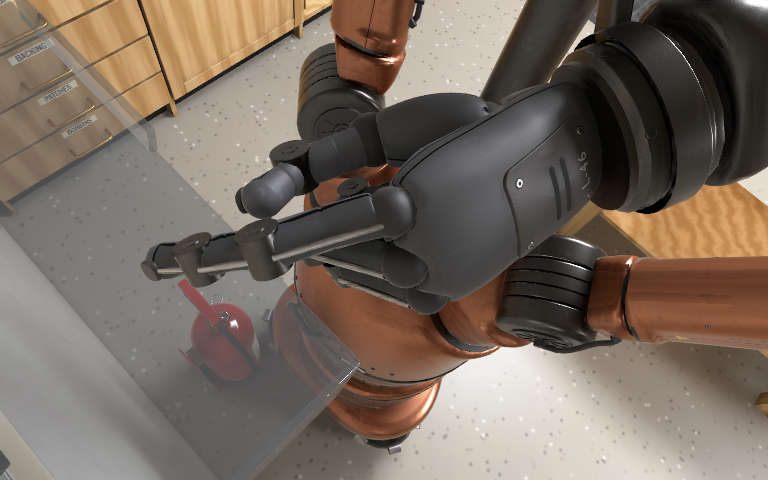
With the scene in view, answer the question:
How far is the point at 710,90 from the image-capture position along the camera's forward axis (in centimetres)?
15.2

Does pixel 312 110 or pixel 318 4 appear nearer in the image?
pixel 312 110

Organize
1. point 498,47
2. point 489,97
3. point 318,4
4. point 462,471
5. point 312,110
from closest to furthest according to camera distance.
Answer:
point 489,97 → point 312,110 → point 462,471 → point 318,4 → point 498,47

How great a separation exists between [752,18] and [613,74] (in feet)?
0.130

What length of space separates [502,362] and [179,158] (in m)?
1.297

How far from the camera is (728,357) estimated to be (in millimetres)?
1796

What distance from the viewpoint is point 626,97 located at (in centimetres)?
15.3

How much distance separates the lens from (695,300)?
17.20 inches

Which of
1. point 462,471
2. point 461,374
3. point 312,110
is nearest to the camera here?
point 312,110

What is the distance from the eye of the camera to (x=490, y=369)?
5.415 ft

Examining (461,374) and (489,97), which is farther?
(461,374)

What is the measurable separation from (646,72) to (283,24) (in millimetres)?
1954

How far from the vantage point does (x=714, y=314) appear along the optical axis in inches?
16.74

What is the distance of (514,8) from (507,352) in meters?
1.583

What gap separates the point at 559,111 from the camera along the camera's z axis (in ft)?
0.526

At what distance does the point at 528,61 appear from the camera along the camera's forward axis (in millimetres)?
439

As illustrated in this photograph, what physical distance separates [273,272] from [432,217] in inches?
1.85

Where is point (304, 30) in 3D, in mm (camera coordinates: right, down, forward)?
(-326, -859, 2101)

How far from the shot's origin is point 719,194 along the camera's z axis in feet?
5.904

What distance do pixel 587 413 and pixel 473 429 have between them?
0.386m

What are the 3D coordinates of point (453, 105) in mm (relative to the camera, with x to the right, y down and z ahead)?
(22, -42, 159)

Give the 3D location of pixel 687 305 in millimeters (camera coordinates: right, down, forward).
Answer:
(262, 56, 442)

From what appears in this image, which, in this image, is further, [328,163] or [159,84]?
[159,84]
